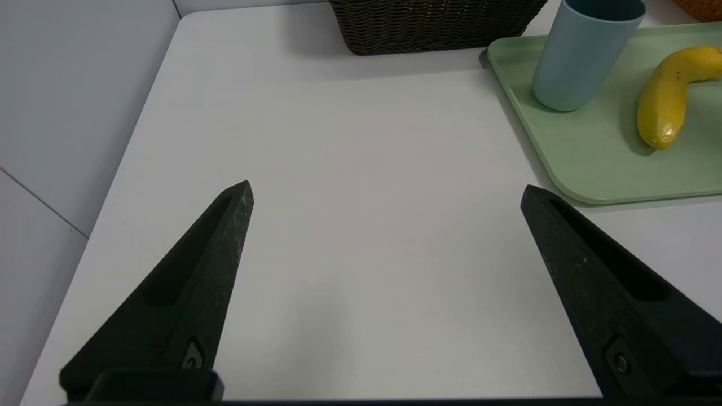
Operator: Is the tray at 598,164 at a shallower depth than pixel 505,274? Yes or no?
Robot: no
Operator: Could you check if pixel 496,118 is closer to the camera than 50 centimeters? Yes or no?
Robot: yes
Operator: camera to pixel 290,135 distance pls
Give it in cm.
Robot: 39.6 centimeters
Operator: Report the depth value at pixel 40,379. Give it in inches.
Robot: 10.1 inches
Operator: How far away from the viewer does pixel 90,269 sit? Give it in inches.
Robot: 12.1 inches
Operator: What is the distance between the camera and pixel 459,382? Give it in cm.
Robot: 24.5 centimeters
